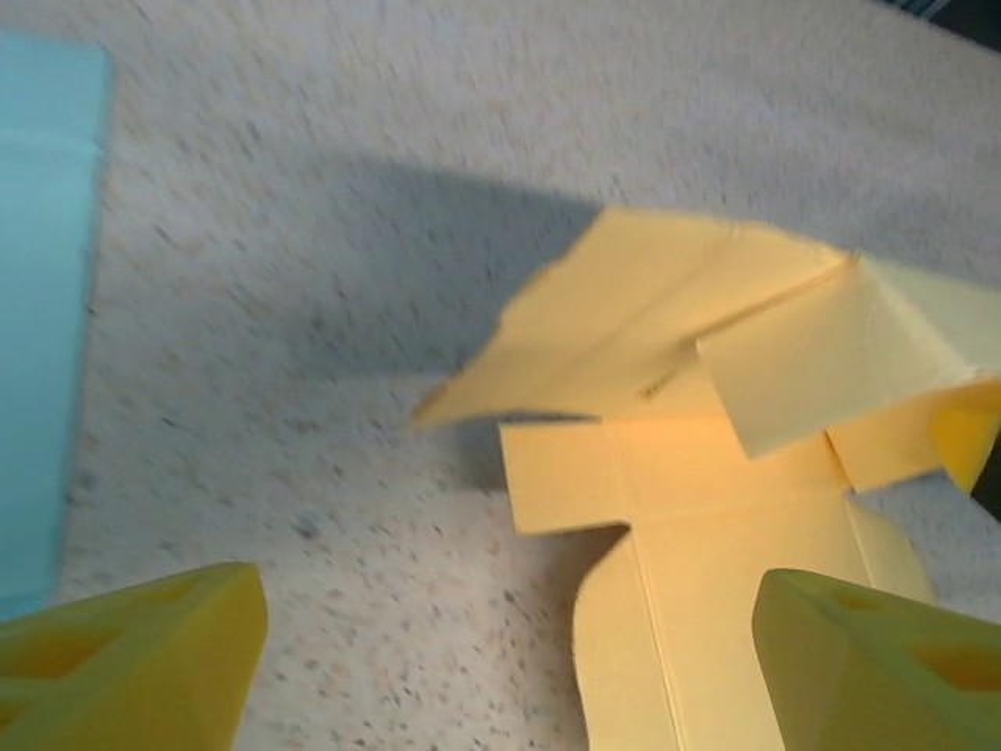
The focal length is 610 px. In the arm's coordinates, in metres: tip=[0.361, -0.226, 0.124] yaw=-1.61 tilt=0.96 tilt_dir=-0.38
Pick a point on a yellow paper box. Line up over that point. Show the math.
Yellow paper box: pixel (759, 371)
Where the gripper would land: (351, 616)
Error right in the image ≈ 0.080 m
Error up in the image ≈ 0.060 m
Image right, in the arm's axes = (cos(yaw), sin(yaw)) = (cos(-1.61), sin(-1.61)) = (-0.039, -0.999)
Image up, in the arm's axes = (-sin(yaw), cos(yaw)) = (0.999, -0.039)
Move = error right × image right + error up × image up = 0.080 × (-0.039, -0.999) + 0.060 × (0.999, -0.039) = (0.057, -0.082) m
New position = tip + move = (0.361, -0.226) + (0.057, -0.082) = (0.418, -0.308) m
Distance to move = √(0.057² + (-0.082)²) = 0.100 m
Lined up before the move (within 0.02 m)? 0.100 ≥ 0.02, so no
